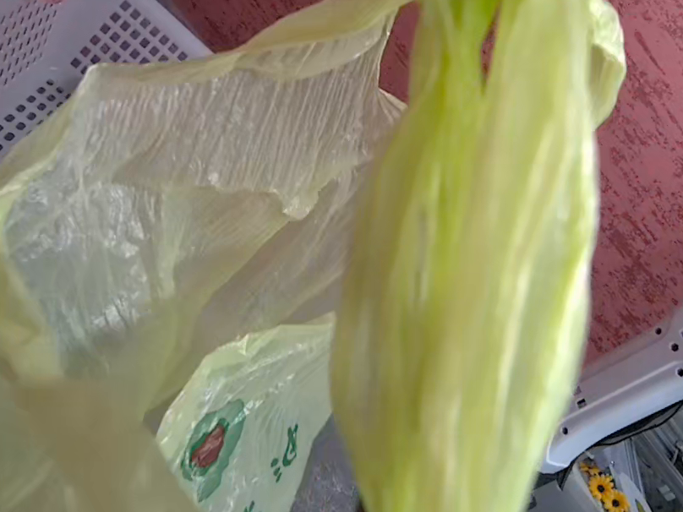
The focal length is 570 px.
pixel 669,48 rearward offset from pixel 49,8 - 179 millimeters
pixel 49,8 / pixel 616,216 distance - 696 millimeters
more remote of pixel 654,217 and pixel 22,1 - pixel 654,217
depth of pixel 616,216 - 755 millimeters
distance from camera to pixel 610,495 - 958 millimeters
